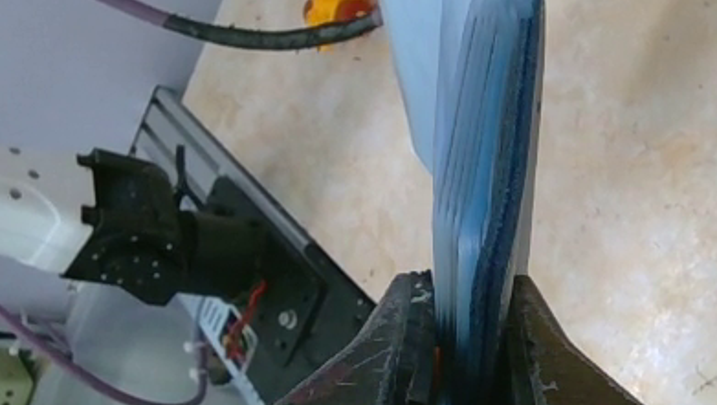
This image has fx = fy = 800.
How do the spot at [527, 39] and the spot at [618, 332] compare, which is closer to the camera?
Of the two, the spot at [527, 39] and the spot at [618, 332], the one nearest the camera is the spot at [527, 39].
Find which of the spot at [248, 98] and the spot at [123, 257] lies farther from the camera.
Of the spot at [248, 98] and the spot at [123, 257], the more remote from the camera is the spot at [248, 98].
If you measured from the camera, would the spot at [433, 341] or the spot at [264, 310] be closer?
Of the spot at [433, 341] and the spot at [264, 310], the lower depth value goes to the spot at [433, 341].
Need depth of the spot at [98, 343] from the camera. (Unit: inches)
From the look of it, the spot at [98, 343] is 34.2 in from the camera.
